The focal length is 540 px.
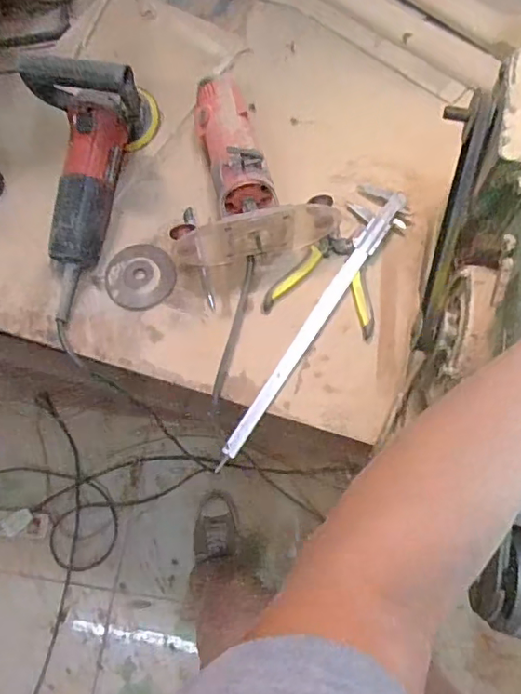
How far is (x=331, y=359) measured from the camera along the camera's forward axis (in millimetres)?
642

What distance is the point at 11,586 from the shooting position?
1202 mm

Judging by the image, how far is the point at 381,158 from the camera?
71.5 cm

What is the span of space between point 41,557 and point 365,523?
1.175 metres

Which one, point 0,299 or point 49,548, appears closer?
point 0,299

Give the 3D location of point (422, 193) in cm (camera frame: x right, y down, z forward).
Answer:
(20.7, -19.6, 68.8)

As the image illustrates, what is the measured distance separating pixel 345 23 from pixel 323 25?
3.2 cm

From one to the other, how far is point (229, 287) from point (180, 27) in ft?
1.382

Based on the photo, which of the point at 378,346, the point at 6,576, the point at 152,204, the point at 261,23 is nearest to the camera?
the point at 378,346

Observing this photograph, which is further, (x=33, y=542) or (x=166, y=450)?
(x=166, y=450)

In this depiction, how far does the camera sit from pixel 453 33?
0.751 m

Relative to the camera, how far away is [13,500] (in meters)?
1.285

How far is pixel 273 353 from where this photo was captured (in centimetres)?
65.7

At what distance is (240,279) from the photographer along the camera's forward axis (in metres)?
0.674

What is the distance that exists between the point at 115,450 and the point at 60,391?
20.0 cm

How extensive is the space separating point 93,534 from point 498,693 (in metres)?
0.943

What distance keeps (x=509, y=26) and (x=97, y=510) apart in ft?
3.966

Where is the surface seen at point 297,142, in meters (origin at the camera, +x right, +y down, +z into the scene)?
(0.050, -0.277, 0.732)

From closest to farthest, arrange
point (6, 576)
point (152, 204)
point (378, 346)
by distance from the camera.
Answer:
point (378, 346)
point (152, 204)
point (6, 576)

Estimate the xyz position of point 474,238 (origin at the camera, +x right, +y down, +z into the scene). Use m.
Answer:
(0.202, -0.103, 0.513)

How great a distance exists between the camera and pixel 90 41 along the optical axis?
787 millimetres

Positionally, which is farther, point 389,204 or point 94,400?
point 94,400

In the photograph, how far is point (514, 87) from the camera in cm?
43.2
